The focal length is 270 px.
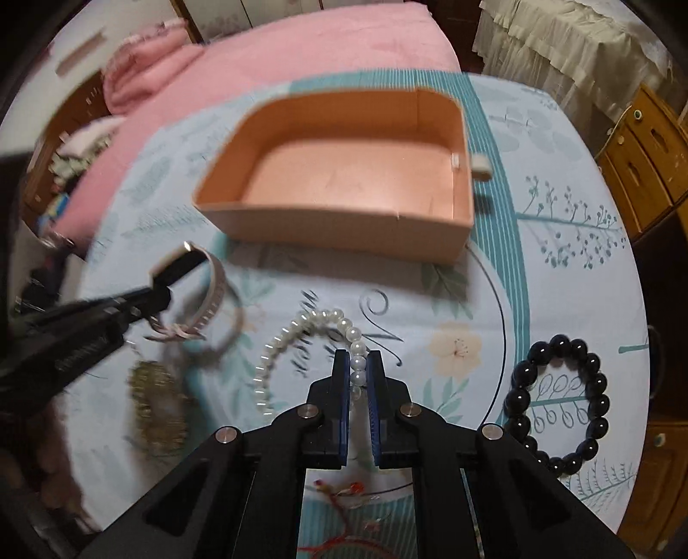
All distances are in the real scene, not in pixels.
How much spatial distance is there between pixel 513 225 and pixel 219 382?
0.231 meters

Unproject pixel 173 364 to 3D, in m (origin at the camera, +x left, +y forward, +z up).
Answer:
(0.140, 0.163, -0.053)

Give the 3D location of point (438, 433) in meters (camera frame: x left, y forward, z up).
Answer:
(-0.025, 0.068, -0.040)

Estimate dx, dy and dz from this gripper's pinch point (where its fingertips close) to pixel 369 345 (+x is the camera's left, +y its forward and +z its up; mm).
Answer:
(-7, 20, 9)

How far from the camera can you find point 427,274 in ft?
0.515

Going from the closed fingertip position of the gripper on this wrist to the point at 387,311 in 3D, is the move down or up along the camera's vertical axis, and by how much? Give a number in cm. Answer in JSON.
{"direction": "up", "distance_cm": 2.8}

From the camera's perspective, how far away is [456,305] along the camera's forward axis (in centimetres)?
14.9

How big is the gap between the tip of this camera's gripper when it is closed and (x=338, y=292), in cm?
5.2

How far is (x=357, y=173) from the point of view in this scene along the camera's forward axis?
186 mm

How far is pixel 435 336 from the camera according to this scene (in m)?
0.145

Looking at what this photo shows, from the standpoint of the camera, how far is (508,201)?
6.49 inches

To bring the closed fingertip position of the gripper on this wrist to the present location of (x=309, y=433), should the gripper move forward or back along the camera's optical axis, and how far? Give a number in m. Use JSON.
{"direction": "back", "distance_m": 0.056}

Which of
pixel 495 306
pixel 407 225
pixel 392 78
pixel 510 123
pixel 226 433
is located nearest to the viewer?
pixel 226 433

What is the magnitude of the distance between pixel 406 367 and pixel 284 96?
0.234 metres

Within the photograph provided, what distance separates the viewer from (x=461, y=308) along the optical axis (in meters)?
0.148

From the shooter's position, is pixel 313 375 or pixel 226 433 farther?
pixel 313 375

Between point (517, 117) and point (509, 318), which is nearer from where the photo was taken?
point (509, 318)

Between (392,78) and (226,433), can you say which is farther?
(392,78)

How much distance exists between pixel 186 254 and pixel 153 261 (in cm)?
10.2

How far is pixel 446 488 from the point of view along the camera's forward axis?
0.048 metres

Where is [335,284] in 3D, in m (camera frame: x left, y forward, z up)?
(0.012, 0.164, 0.008)

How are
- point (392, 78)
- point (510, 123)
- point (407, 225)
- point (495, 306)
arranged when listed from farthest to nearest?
point (392, 78), point (510, 123), point (495, 306), point (407, 225)

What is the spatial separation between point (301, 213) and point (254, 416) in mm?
125

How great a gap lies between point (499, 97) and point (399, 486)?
14.89 inches

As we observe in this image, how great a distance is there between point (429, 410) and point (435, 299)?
0.278ft

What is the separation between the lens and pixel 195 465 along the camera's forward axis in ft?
0.168

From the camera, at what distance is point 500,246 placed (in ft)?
0.510
